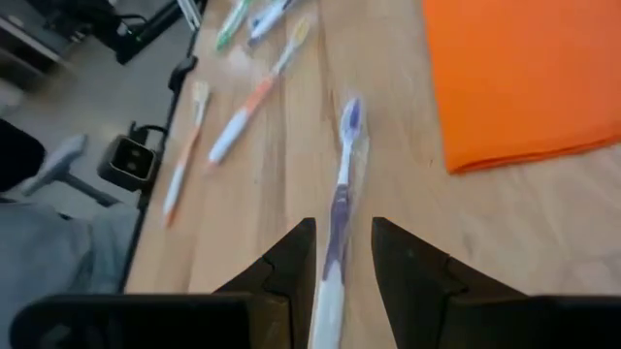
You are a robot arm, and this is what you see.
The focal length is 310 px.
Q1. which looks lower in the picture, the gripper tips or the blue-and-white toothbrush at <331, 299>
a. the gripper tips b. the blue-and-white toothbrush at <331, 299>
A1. b

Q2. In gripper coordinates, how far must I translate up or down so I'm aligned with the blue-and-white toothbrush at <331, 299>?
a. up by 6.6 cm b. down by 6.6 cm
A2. b

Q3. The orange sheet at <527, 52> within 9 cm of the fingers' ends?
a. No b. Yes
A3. a

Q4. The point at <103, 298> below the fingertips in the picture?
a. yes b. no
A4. a

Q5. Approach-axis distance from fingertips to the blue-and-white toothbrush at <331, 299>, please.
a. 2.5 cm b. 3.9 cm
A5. b

